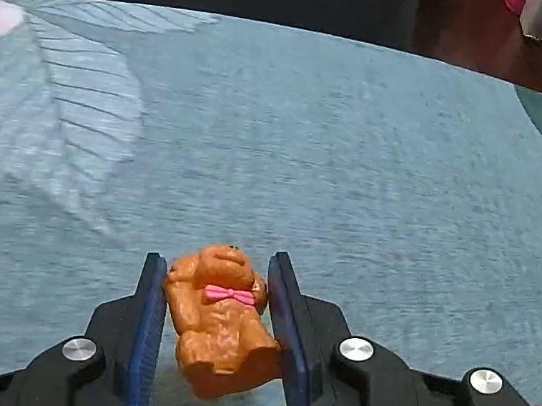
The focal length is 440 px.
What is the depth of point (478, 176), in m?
0.22
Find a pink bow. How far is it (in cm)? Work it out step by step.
Pixel: (224, 293)
Edge pixels: (203, 292), (254, 298)
Apparent span = √((254 − 203)² + (298 − 292)²) = 51 px
Real span ≈ 1.4 cm
Distance from the camera = focal length × real span / apparent span = 440 × 1.4 / 51 = 12.1 cm
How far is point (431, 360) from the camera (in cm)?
14.6
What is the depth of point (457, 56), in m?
1.42
